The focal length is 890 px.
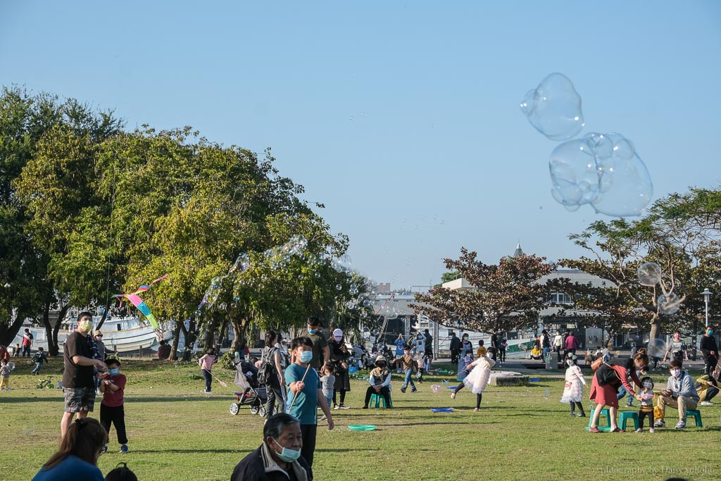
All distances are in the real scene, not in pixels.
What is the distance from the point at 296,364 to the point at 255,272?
67.0 ft

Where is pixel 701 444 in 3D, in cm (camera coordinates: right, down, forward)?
(471, 282, 1228)

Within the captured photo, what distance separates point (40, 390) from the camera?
22672 mm

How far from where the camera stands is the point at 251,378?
1609cm

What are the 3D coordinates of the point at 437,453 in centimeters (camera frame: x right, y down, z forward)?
(98, 270, 1127)

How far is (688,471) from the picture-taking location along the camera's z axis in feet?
32.7

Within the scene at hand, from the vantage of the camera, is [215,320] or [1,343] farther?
[1,343]

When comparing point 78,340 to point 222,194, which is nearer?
point 78,340

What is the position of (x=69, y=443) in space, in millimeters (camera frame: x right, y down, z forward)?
(-1703, 1186, 5199)

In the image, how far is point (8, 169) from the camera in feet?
123

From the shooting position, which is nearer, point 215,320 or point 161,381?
point 161,381

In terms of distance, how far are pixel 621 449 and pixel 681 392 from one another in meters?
3.71

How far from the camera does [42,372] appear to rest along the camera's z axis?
30.5 m

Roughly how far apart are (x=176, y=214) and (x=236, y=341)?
18.3 feet

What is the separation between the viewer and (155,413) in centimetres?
1642

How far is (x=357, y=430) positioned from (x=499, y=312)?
28.3 meters

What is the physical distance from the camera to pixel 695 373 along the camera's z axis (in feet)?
99.0

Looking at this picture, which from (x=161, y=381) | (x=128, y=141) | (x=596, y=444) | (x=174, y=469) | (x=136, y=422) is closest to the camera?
(x=174, y=469)

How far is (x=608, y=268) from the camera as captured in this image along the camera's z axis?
122 feet

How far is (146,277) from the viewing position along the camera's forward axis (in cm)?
3056

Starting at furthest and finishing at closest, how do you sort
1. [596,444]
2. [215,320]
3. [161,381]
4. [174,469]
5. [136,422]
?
1. [215,320]
2. [161,381]
3. [136,422]
4. [596,444]
5. [174,469]

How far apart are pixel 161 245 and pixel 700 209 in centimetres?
2143

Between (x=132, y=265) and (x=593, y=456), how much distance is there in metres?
23.9
